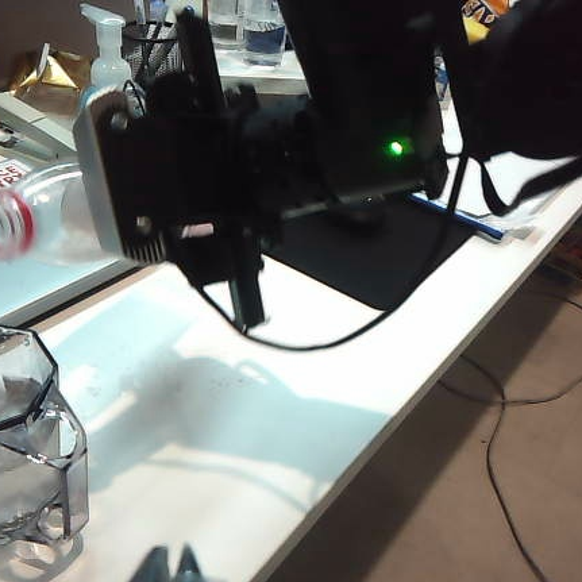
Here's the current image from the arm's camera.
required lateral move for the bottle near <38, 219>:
left
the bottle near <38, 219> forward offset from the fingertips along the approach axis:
21 centimeters
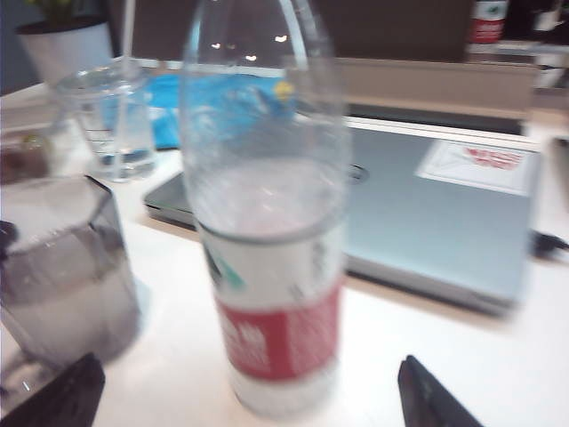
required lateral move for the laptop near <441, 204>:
right
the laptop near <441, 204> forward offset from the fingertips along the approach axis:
23 centimeters
